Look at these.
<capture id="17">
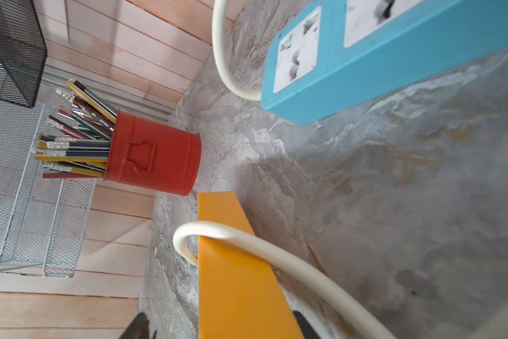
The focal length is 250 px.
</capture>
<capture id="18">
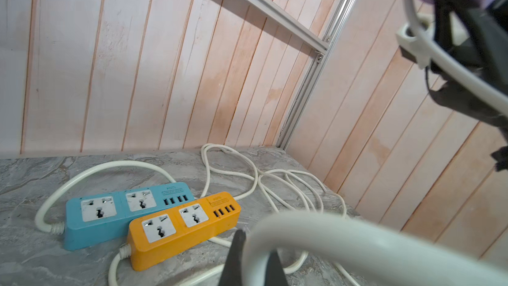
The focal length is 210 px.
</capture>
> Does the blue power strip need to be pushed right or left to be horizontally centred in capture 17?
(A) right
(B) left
B
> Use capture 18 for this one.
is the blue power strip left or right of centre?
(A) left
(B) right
A
